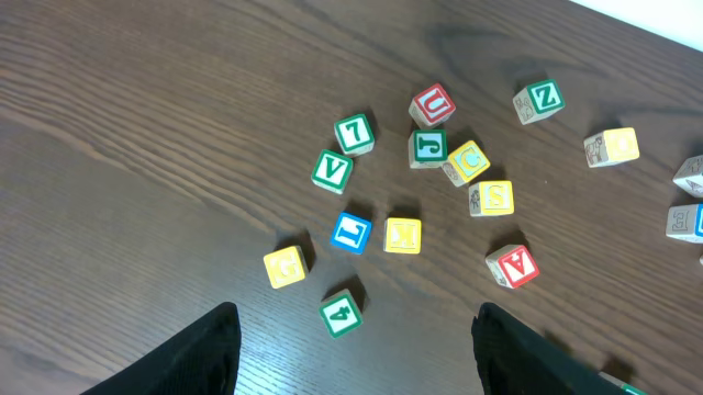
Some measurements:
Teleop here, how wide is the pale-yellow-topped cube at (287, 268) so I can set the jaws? 0.034 meters
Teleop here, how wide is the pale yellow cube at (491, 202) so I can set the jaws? 0.038 meters
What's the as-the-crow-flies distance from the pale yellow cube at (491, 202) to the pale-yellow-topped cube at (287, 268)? 0.191 meters
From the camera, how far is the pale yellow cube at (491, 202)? 0.321 meters
